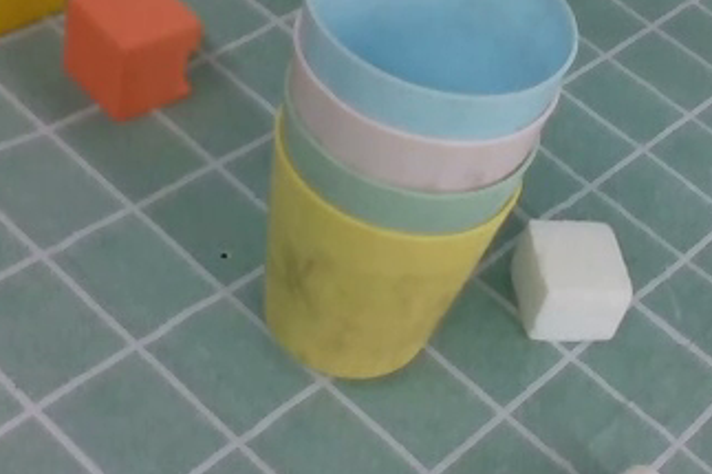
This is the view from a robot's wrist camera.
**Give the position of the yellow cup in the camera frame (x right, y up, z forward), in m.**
(-0.010, -0.023, 0.441)

